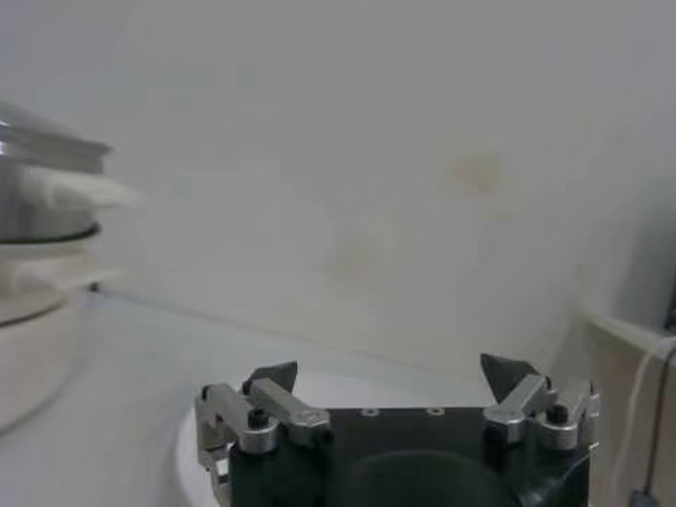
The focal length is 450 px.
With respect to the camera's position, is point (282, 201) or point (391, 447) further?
point (282, 201)

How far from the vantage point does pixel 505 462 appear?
136mm

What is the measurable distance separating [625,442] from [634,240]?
0.317 meters

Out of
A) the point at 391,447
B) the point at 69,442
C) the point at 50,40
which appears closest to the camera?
the point at 391,447

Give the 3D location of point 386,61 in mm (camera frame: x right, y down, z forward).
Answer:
(70, -275, 641)

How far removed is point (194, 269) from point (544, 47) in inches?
23.95

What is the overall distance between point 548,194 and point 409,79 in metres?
0.277

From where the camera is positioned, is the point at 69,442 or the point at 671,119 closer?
the point at 69,442

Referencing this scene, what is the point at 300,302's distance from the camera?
67.2cm

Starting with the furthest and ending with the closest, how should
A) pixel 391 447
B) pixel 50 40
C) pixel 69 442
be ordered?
1. pixel 50 40
2. pixel 69 442
3. pixel 391 447

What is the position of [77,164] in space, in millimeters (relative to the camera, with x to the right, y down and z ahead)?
(-188, -64, 341)

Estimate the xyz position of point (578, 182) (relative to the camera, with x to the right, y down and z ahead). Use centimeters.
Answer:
(37.7, -11.1, 67.6)

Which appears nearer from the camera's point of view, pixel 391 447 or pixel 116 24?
pixel 391 447

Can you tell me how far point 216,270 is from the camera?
662mm

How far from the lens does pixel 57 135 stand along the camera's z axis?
319mm

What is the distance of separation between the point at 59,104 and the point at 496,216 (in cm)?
63.9

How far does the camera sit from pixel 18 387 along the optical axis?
0.352m

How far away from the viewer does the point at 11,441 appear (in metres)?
0.357

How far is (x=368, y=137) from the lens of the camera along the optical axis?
0.652m

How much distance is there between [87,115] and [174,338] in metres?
0.333

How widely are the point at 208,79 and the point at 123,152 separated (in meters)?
0.156

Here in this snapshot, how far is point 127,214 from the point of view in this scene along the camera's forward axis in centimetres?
65.0

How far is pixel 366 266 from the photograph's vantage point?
26.45 inches
